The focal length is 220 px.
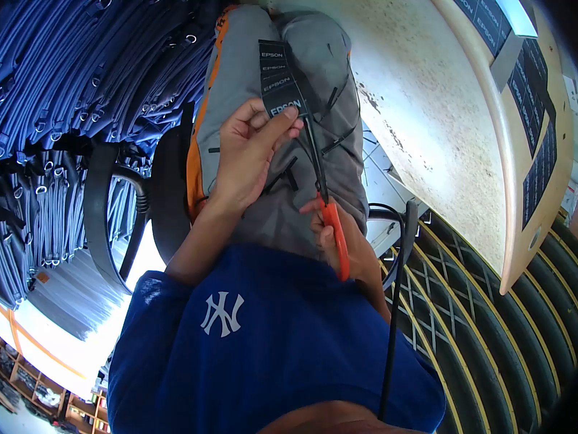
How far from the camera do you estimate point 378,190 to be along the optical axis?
1.000 meters

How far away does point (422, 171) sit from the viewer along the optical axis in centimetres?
54.8

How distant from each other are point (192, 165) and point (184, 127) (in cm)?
11.1

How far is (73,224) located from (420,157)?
962mm

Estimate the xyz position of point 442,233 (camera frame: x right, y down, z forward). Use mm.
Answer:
(846, 85, 1005)

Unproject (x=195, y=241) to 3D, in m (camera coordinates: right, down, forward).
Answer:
(-0.115, 0.030, 0.256)

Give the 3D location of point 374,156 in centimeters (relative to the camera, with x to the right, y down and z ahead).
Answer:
(39.1, -27.0, 92.3)

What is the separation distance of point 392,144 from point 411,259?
69.6 centimetres

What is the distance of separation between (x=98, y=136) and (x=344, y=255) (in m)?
0.582

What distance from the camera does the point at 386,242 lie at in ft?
3.836

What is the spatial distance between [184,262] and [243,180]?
146 mm

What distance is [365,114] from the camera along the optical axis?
614mm

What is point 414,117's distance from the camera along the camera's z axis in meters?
0.369

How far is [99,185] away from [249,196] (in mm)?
232

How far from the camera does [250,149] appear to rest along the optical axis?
208mm

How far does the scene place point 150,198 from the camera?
0.416 m

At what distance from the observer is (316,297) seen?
10.48 inches

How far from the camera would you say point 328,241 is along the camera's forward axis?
9.04 inches
